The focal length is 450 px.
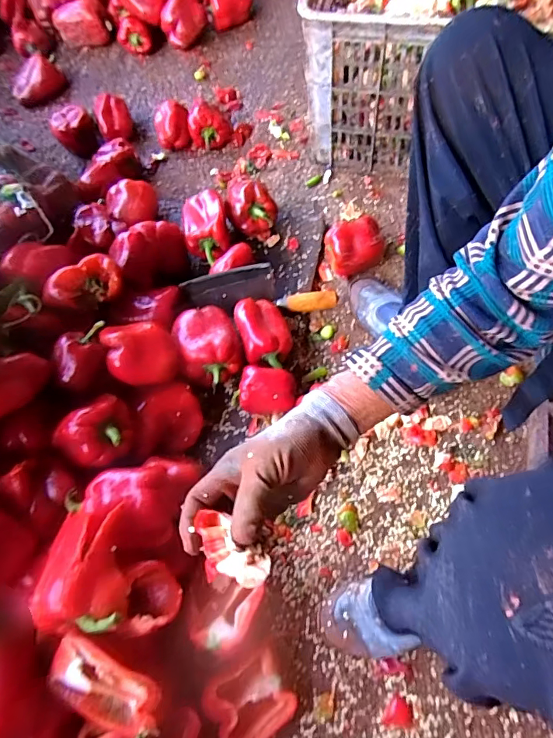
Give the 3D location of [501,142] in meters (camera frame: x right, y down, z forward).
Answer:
(0.226, -0.227, 0.439)

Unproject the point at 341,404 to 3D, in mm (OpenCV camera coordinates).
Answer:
(57, 30, 387)

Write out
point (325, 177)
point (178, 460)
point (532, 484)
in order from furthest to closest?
1. point (325, 177)
2. point (178, 460)
3. point (532, 484)

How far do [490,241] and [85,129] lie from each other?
99.2 centimetres

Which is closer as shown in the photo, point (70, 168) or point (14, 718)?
point (14, 718)

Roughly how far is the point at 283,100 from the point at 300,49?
8.42 inches

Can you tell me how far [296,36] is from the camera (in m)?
1.156

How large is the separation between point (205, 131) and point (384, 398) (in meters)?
0.832

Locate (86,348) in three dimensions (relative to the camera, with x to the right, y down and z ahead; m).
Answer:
(-0.254, -0.028, 0.622)

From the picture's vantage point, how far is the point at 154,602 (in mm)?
542

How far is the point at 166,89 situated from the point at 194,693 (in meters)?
1.241

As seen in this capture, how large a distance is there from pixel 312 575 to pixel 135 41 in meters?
1.311

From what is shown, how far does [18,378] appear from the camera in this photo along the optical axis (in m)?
0.567

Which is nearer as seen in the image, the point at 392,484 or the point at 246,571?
the point at 246,571

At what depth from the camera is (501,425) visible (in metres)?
0.675

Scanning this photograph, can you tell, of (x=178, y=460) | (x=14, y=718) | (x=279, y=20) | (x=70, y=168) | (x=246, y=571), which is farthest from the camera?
(x=279, y=20)

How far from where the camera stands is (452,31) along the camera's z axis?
424 millimetres

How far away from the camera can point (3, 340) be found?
60.1cm

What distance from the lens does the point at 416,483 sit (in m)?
0.660

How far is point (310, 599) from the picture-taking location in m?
0.616

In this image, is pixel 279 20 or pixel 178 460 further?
pixel 279 20

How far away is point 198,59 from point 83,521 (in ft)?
3.858

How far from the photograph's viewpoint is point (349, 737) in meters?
0.551
